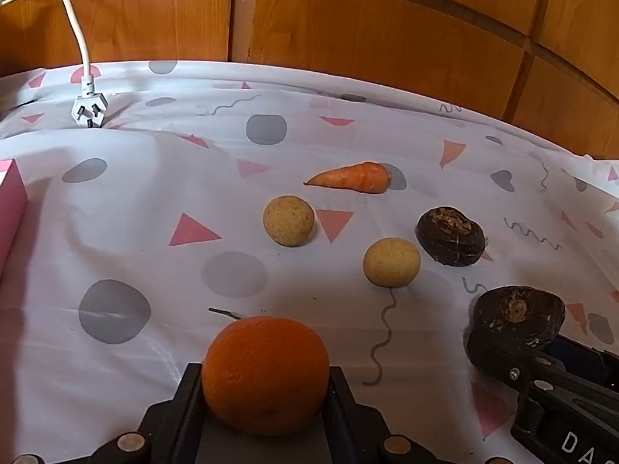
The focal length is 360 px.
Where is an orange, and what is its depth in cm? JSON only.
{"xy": [266, 367], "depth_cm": 9.9}
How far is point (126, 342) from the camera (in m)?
0.13
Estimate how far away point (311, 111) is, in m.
0.31
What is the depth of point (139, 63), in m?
0.31
